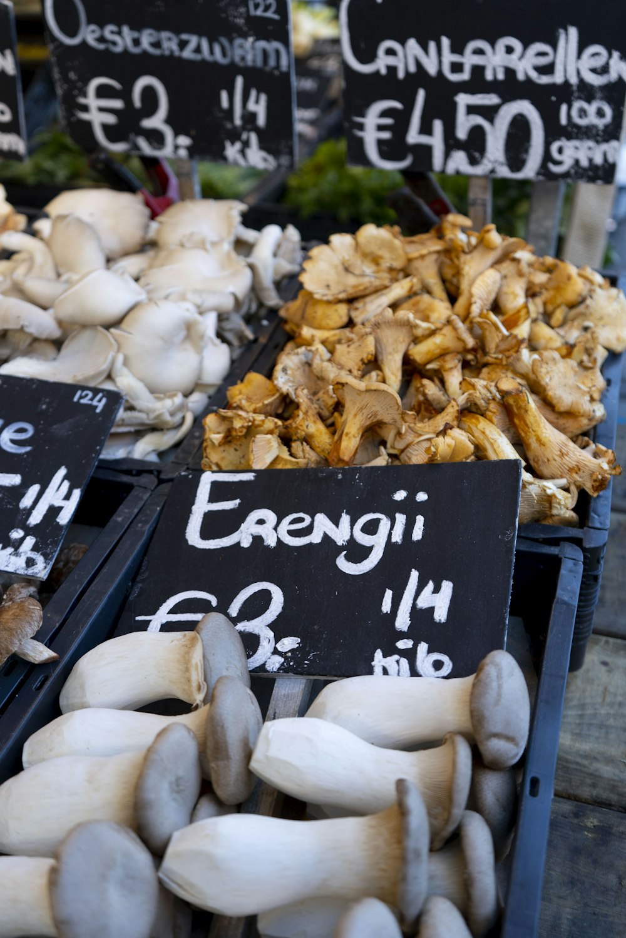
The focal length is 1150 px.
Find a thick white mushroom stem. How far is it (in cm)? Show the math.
Location: (283, 860)
Edges: (159, 872), (400, 855)
Size in the image = sqrt((400 - 159)**2 + (872 - 855)**2) = 242 px
Physical size ~ 11.2 cm
Distance = focal length * physical size / size in the image = 1150 * 11.2 / 242 = 53.2 cm
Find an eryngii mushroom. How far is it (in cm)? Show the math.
Location: (144, 729)
Edges: (29, 736), (256, 736)
Size in the image = 256 - 29 = 227 px
Physical size ~ 11.6 cm
Distance = focal length * physical size / size in the image = 1150 * 11.6 / 227 = 58.8 cm
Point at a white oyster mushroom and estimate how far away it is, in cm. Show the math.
Location: (199, 276)
Edges: (144, 272), (251, 279)
Size in the image = sqrt((251 - 144)**2 + (279 - 272)**2) = 107 px
Physical size ~ 8.7 cm
Distance = focal length * physical size / size in the image = 1150 * 8.7 / 107 = 93.5 cm
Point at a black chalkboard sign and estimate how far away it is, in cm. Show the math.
Location: (340, 564)
Edges: (144, 568), (513, 562)
Size in the image = sqrt((513 - 144)**2 + (568 - 562)**2) = 369 px
Physical size ~ 22.1 cm
Distance = focal length * physical size / size in the image = 1150 * 22.1 / 369 = 68.9 cm
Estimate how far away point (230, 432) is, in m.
0.77
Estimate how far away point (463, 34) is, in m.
0.90
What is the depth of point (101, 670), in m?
0.65
